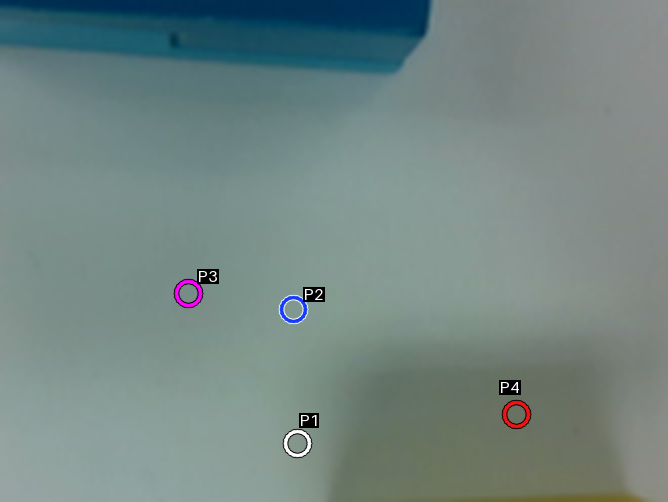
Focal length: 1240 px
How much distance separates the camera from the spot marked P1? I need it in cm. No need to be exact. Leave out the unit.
18
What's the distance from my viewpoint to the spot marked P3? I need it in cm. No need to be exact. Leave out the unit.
18
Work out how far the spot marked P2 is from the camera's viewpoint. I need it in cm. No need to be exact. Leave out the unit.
19
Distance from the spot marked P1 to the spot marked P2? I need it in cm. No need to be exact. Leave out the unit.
2
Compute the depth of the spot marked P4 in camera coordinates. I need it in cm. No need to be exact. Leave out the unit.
19
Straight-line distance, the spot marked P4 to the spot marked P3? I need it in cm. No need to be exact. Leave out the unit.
5
